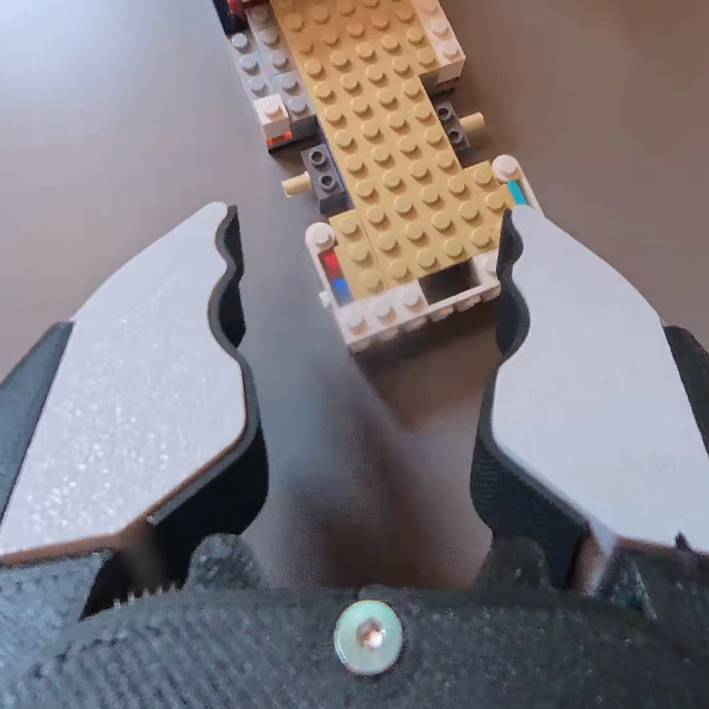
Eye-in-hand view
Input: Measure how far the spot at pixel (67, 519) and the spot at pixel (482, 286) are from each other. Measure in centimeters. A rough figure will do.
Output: 11 cm.
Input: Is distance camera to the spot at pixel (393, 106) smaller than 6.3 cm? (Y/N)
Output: N.
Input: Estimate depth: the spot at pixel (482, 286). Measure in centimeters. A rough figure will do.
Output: 15 cm.
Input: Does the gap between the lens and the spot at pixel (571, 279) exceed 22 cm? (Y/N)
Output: N.
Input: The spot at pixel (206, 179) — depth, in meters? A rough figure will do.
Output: 0.17 m.
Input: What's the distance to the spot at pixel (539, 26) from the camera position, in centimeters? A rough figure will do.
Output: 18 cm.
